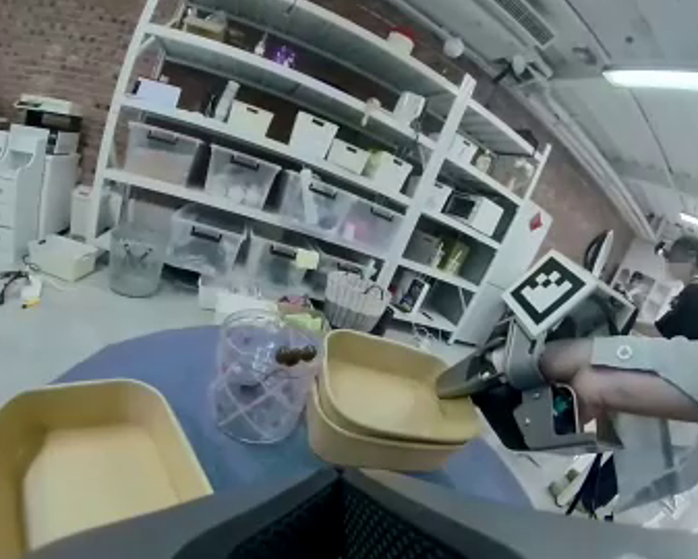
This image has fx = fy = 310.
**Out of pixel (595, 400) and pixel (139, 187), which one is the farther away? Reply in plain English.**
Pixel (139, 187) sits farther back.

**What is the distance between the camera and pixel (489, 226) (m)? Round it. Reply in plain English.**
I'd say 2.5 m.

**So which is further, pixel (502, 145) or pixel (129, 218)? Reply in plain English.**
That would be pixel (502, 145).

